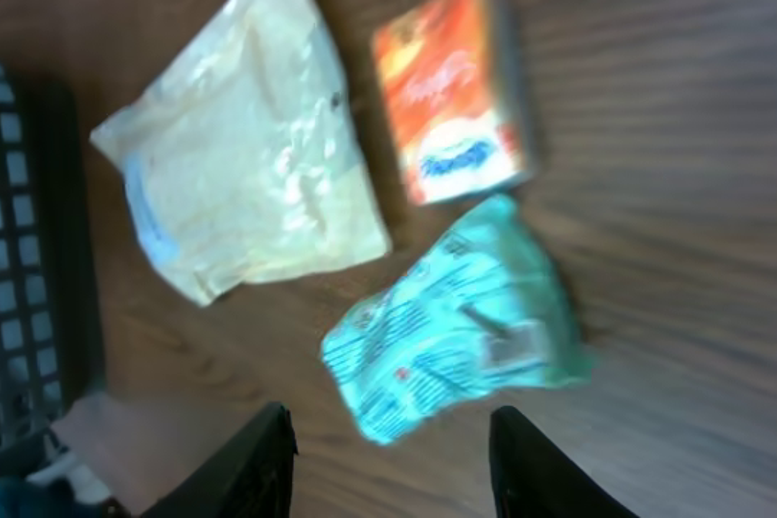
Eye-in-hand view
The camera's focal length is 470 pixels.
In the direction the gripper is pointing, how far off is the crumpled teal packet at 451,338? Reply in plain English.
Roughly 9.5 cm ahead of the tips.
For a straight-on approach to the small orange packet at 451,100, what lateral and vertical repositioning does the gripper need first? Reply in plain English.
That's 1.7 cm right and 5.2 cm up.
What direction, left or right, puts the gripper in line with the crumpled teal packet at 451,338? Reply in plain English.
Right, as far as I can tell.
Estimate depth: the small orange packet at 451,100. Reply in plain English.
The small orange packet at 451,100 sits about 17.2 cm away.
